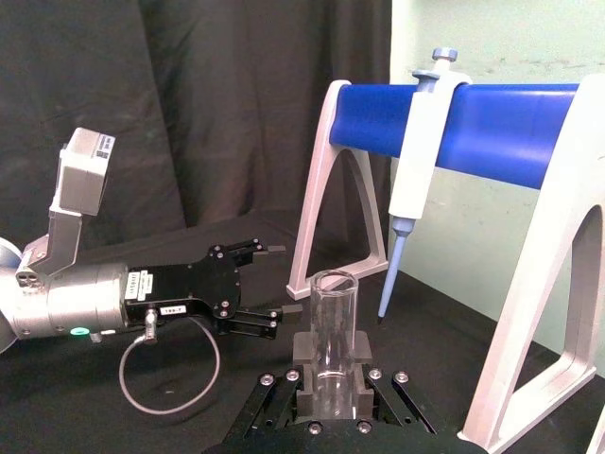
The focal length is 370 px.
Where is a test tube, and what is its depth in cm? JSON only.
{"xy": [333, 286], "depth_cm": 14.1}
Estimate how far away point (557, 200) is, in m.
0.232
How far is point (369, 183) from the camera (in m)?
0.514
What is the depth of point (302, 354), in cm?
14.8
